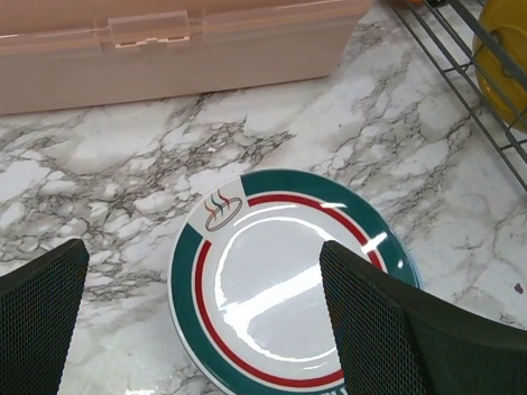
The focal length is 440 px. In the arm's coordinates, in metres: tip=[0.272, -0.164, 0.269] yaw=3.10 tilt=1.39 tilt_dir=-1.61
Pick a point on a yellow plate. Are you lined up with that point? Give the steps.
Yellow plate: pixel (526, 16)
Spot straight below the gripper: (218, 351)
Gap right in the picture ≈ 0.272 m
Gap up in the picture ≈ 0.269 m
Picture right, in the arm's axes = (cos(yaw), sin(yaw)) = (cos(3.10), sin(3.10)) = (-0.999, 0.042)
Picture up, in the arm's axes = (-sin(yaw), cos(yaw)) = (-0.042, -0.999)
Move = gap right × picture right + gap up × picture up = 0.272 × (-0.999, 0.042) + 0.269 × (-0.042, -0.999) = (-0.283, -0.257) m
Goal = tip + move = (0.272, -0.164) + (-0.283, -0.257) = (-0.011, -0.421) m
Length of the move = √((-0.283)² + (-0.257)²) = 0.382 m
Lined up (within 0.02 m)? 0.382 ≥ 0.02, so no
